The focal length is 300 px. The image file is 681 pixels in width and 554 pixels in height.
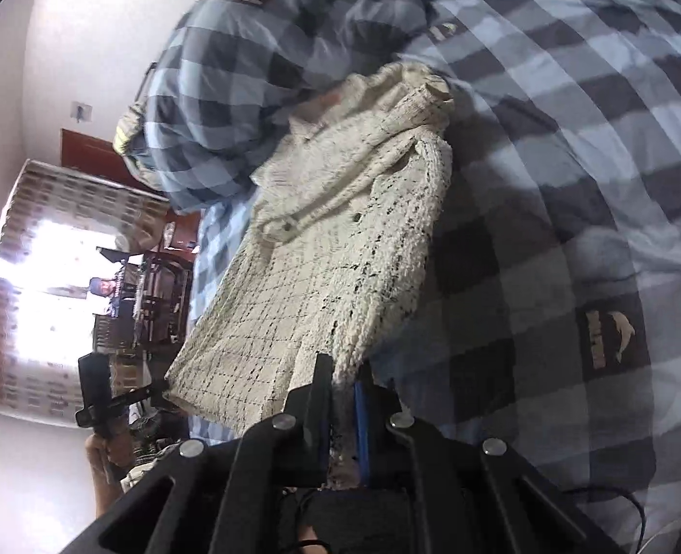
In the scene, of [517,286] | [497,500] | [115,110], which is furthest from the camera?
[115,110]

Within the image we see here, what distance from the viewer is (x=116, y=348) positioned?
2188 mm

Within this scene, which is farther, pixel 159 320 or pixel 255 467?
pixel 159 320

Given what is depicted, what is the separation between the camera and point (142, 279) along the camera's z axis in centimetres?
227.6

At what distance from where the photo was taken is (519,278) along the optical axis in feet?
0.581

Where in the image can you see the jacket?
(340, 259)

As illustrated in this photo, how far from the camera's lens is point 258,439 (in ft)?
0.233

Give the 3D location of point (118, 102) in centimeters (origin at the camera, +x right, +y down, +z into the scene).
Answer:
(-219.6, -176.5, 196.4)

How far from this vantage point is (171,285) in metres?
2.447

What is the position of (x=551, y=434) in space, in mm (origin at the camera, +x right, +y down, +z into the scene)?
(132, 97, 133)

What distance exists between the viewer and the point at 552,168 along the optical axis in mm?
168

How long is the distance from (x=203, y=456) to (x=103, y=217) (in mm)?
3785

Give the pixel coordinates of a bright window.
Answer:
(50, 282)

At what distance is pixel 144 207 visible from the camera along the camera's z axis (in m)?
2.799

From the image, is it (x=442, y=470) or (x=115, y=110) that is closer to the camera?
(x=442, y=470)

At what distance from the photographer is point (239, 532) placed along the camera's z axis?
40 millimetres

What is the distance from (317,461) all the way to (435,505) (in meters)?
0.034

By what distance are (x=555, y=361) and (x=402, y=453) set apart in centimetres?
14.0

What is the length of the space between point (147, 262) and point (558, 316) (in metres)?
2.825
